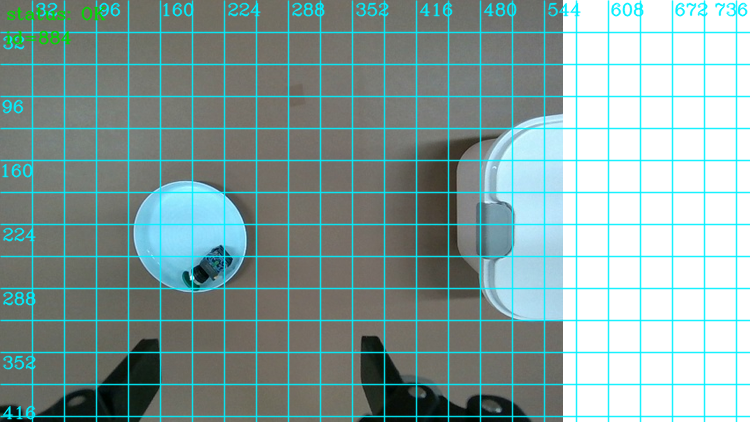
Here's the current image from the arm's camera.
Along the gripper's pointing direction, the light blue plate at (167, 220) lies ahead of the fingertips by 40.1 centimeters.
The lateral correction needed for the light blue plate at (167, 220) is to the left.
